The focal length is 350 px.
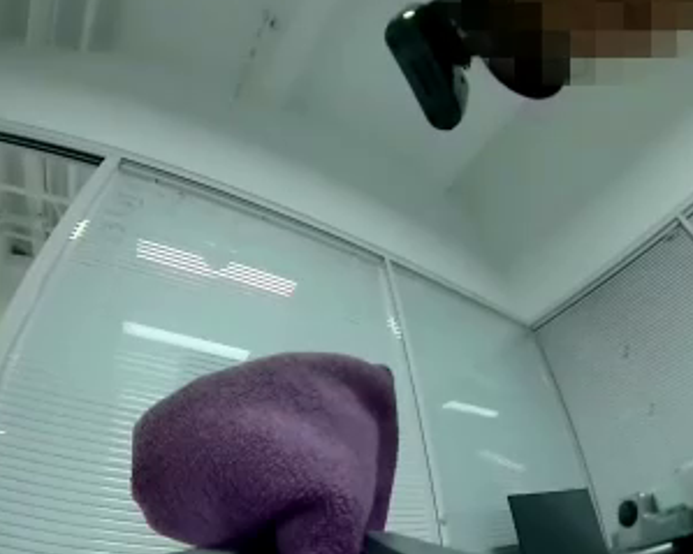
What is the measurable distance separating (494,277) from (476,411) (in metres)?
1.28

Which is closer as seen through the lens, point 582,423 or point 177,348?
point 177,348

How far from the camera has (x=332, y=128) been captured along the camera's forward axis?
8.295 feet

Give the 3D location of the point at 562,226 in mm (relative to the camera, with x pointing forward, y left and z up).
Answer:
(2344, -1500, 409)

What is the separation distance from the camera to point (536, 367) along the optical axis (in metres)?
1.94

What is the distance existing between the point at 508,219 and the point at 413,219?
100.8 cm

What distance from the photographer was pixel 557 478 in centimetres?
138.4

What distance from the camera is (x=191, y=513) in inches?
2.97

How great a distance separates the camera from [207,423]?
8.7cm

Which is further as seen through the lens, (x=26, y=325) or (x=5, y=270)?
(x=5, y=270)

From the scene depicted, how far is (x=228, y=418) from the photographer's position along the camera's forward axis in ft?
0.29

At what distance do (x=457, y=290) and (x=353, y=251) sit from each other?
2.193ft

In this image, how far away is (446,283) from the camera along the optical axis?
188.8 cm

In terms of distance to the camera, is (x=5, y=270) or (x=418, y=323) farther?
(x=5, y=270)

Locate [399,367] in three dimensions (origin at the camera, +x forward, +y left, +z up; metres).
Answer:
(1.280, -0.204, -0.333)

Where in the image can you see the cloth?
(279, 474)

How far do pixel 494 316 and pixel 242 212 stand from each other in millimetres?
1516

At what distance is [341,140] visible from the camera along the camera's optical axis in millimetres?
2477
